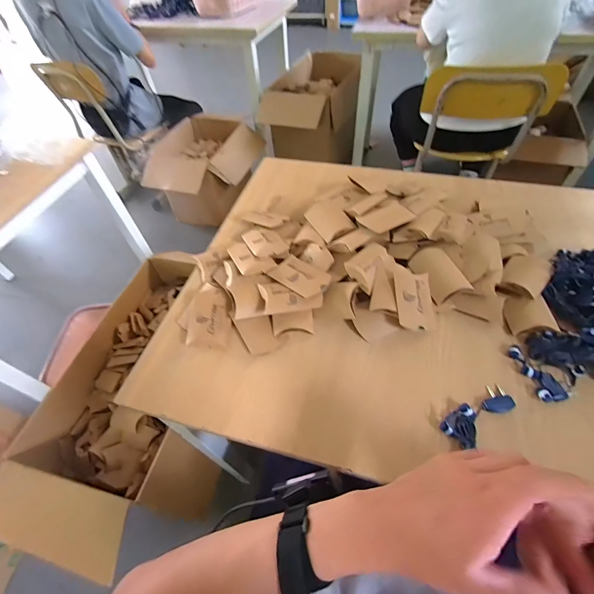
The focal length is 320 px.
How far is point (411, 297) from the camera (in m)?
0.445
